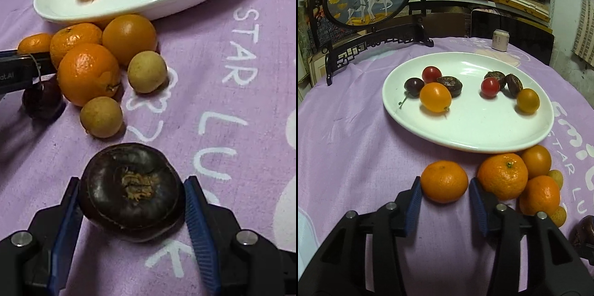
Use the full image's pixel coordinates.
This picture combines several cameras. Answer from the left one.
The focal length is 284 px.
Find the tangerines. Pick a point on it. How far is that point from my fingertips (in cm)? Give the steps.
Where the fingertips would meet: at (138, 191), depth ≈ 12.9 cm
Tangerines: at (89, 72), depth ≈ 16.7 cm
Ahead = object depth − fingertip depth = 16.7 − 12.9 = 3.8 cm
Right of the fingertips ≈ -2.9 cm
Down from the fingertips ≈ -6.1 cm
Total distance = √(ahead² + right² + down²) = √(3.8² + (-2.9)² + (-6.1)²) = 7.7 cm
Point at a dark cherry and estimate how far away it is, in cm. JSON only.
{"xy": [43, 98], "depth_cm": 18.1}
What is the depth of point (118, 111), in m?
0.159
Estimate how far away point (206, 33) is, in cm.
19.7
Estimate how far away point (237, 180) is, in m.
0.123
